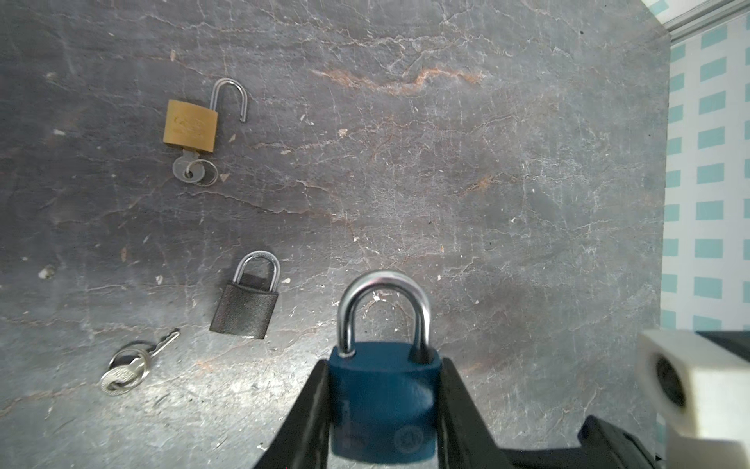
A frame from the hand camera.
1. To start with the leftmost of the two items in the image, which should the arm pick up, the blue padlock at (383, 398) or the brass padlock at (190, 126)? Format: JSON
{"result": "the brass padlock"}
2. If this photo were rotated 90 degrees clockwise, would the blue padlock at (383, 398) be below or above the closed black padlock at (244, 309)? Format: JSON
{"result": "below"}
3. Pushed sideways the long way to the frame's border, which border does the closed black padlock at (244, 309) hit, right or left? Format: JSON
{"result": "right"}
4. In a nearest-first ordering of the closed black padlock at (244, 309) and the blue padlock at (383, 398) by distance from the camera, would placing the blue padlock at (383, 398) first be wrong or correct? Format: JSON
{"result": "correct"}
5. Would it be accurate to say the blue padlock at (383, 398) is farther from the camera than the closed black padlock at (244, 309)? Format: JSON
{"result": "no"}
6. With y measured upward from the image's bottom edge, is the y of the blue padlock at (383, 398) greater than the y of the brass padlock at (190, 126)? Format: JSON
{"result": "no"}
